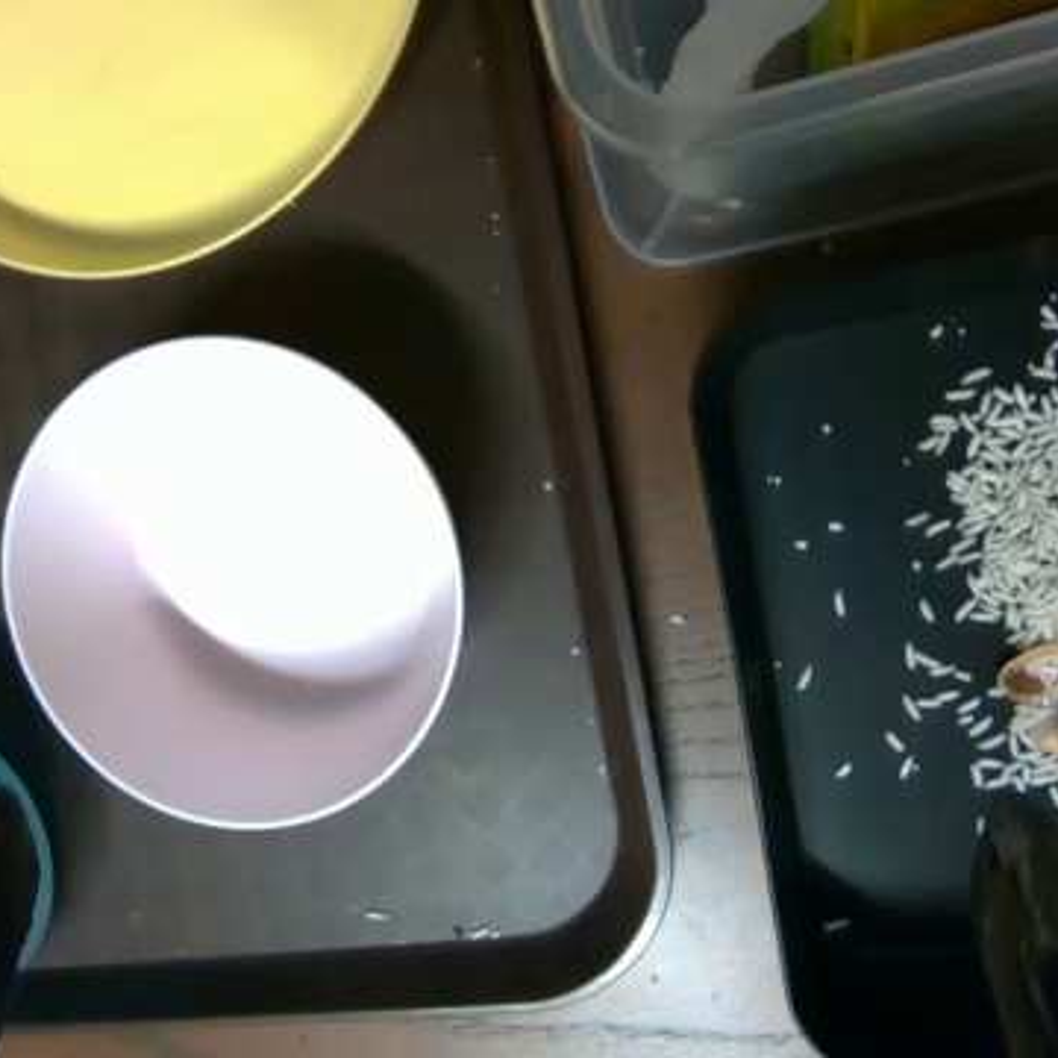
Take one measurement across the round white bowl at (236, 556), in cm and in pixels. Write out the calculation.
Physical size ≈ 12.1 cm
Edge pixels: (233, 339), (233, 827)
Apparent size = 827 - 339 = 488 px
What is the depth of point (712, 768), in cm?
25.6
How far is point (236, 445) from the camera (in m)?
0.265
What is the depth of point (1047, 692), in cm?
23.4
